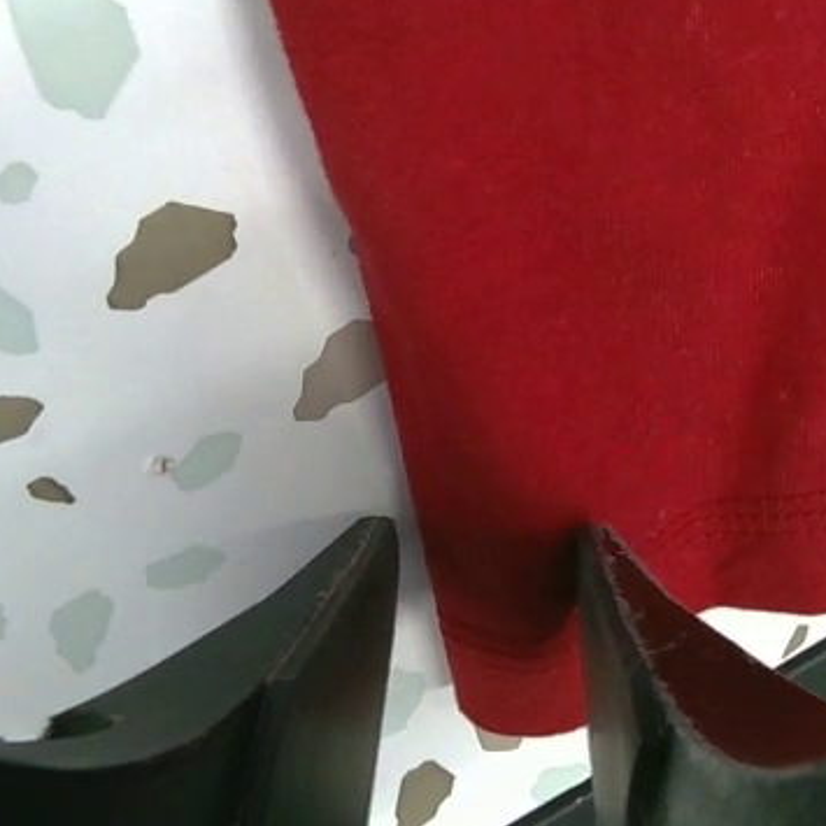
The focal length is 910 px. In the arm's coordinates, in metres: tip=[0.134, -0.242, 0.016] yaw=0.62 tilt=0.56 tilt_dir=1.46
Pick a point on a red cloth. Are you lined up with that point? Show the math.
Red cloth: at (794, 171)
Where the gripper would land: (483, 535)
Offset right in the image ~ 0.056 m
Offset up in the image ~ 0.055 m
Image right, in the arm's axes = (cos(yaw), sin(yaw)) = (cos(0.62), sin(0.62)) = (0.814, 0.581)
Image up, in the arm's axes = (-sin(yaw), cos(yaw)) = (-0.581, 0.814)
Move = offset right * image right + offset up * image up = 0.056 * (0.814, 0.581) + 0.055 * (-0.581, 0.814) = (0.014, 0.077) m
Goal = tip + move = (0.134, -0.242) + (0.014, 0.077) = (0.148, -0.165) m
Length of the move = sqrt(0.014**2 + 0.077**2) = 0.078 m
Lined up (within 0.02 m)? 0.078 >= 0.02, so no
